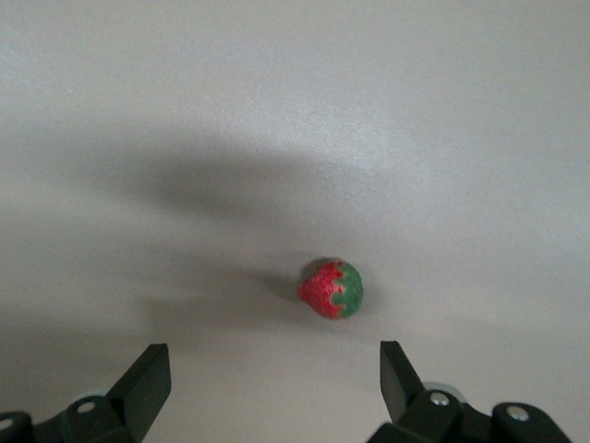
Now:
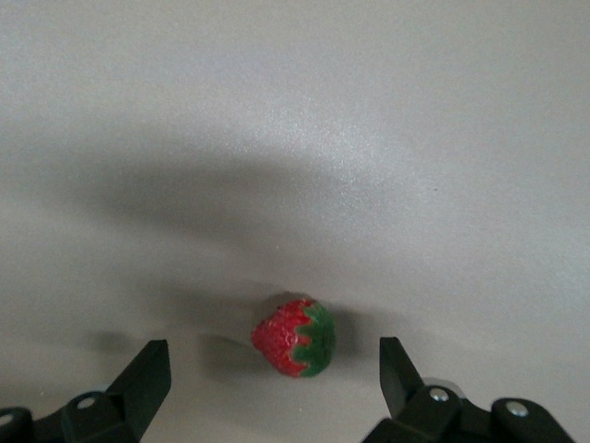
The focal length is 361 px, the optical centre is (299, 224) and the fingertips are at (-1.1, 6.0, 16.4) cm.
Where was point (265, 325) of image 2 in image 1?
[309, 281]
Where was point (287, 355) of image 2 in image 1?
[327, 300]
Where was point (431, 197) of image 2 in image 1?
[432, 177]
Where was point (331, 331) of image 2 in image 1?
[360, 285]
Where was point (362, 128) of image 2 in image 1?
[374, 126]
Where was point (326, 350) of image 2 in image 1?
[357, 298]
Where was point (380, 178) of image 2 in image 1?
[390, 164]
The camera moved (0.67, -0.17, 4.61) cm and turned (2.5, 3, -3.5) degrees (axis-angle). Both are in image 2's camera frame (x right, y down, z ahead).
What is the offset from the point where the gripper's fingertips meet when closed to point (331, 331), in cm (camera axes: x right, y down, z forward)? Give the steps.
In image 1: (360, 285)
Lens distortion: small
Corrected for the turn = (360, 285) rotated by (-2.5, -3, 3.5) degrees = (337, 304)
Shift in y = 304 − 331 = -27 px
Pixels from centre = 304 − 224 = 80 px
Depth = (focal length × move down − pixels from centre × move ahead) ÷ shift = (361 × (-0.17) − 80 × 4.61) ÷ (-27) = (-61.37 − 368.8) ÷ (-27) = -430.17 ÷ (-27) = 15.9 cm
Right of the camera = (x − centre x) × depth ÷ focal length = (331 − 299) × 15.9 ÷ 361 = 1.4 cm
Down from the camera = (y − centre y) × depth ÷ focal length = (331 − 224) × 15.9 ÷ 361 = 4.7 cm
From the fingertips = (right, down, depth) − fingertips = (1.4, 4.7, 15.9) − (-1.1, 6.0, 16.4) = (2.5, -1.3, -0.5) cm
Would closing now pinch that exact spot? maybe
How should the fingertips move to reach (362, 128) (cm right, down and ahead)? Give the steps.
In image 1: (374, 126)
Lens distortion: small
Corrected for the turn = (374, 126) rotated by (-2.5, -3, 3.5) degrees = (359, 148)
Shift in y = 148 − 128 = 20 px
Pixels from centre = 148 − 224 = -76 px
Depth = (focal length × move down − pixels from centre × move ahead) ÷ shift = (361 × (-0.17) − (-76) × 4.61) ÷ 20 = (-61.37 − (-350.36)) ÷ 20 = 288.99 ÷ 20 = 14.4 cm
Right of the camera = (x − centre x) × depth ÷ focal length = (362 − 299) × 14.4 ÷ 361 = 2.5 cm
Down from the camera = (y − centre y) × depth ÷ focal length = (128 − 224) × 14.4 ÷ 361 = -3.8 cm
From the fingertips = (right, down, depth) − fingertips = (2.5, -3.8, 14.4) − (-1.1, 6.0, 16.4) = (3.6, -9.8, -2.0) cm
Would closing now pinch that exact spot? no
